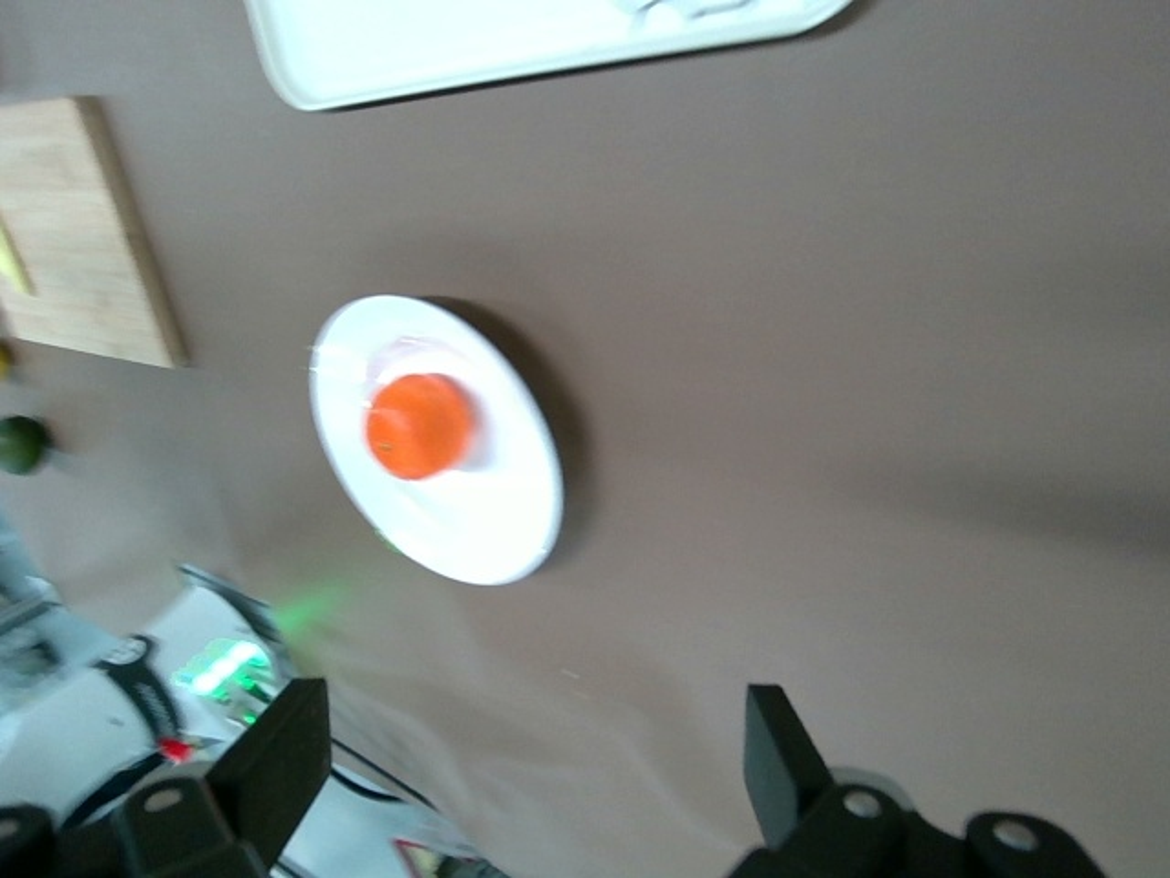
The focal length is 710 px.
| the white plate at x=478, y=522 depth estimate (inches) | 20.9 |
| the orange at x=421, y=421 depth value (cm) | 46.0 |
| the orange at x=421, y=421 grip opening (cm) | 7.2 |
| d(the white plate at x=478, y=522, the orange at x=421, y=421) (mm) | 105 |
